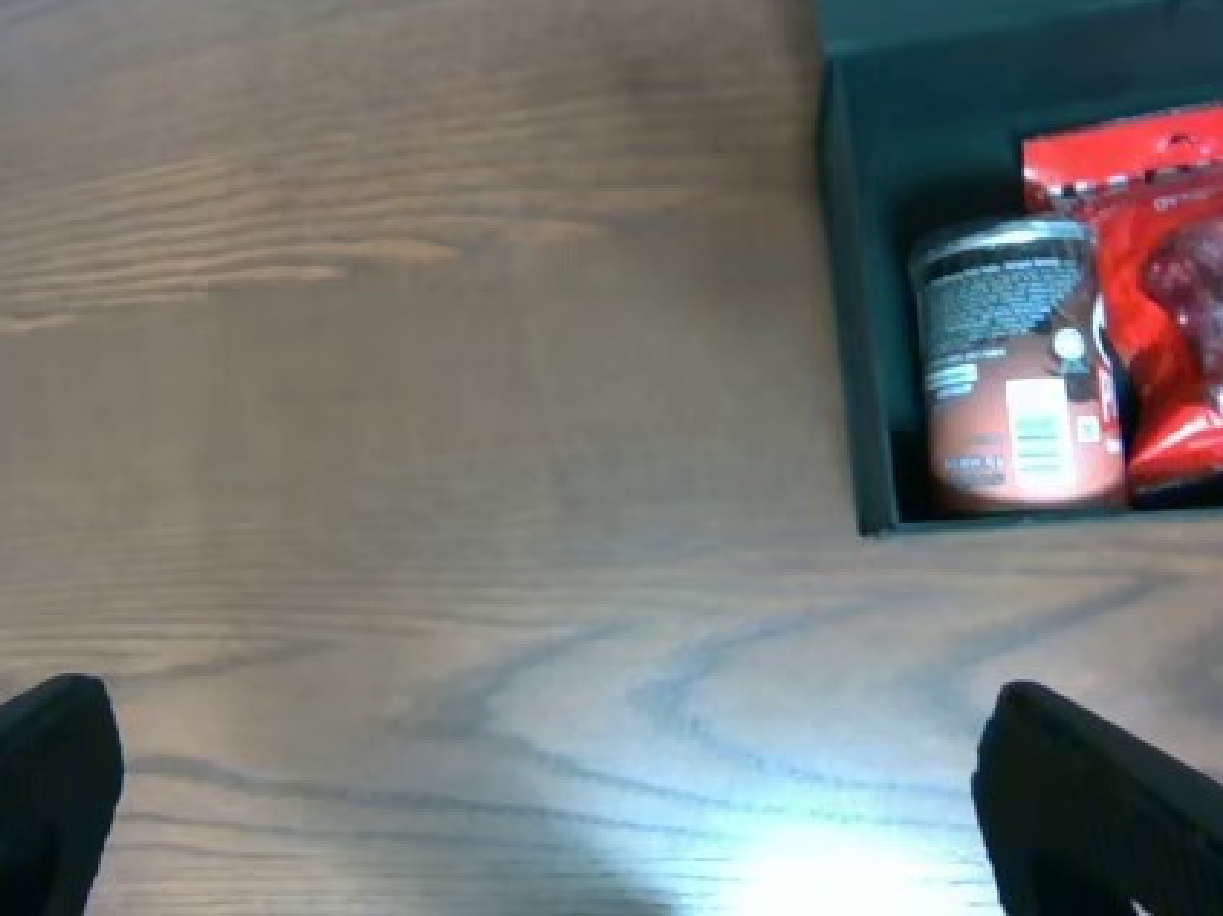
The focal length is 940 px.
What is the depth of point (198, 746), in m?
0.45
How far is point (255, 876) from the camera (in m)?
0.43
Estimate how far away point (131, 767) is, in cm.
45.9
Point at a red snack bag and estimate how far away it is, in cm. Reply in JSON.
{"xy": [1204, 189], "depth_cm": 34.8}
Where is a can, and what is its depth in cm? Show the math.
Location: (1004, 278)
Endpoints: (1001, 222), (1032, 509)
Size in the image = √((1032 - 1001)² + (509 - 222)²) = 289 px
Real size ≈ 10.2 cm
Distance from the camera = focal length · real size / size in the image = 940 · 10.2 / 289 = 33.2 cm
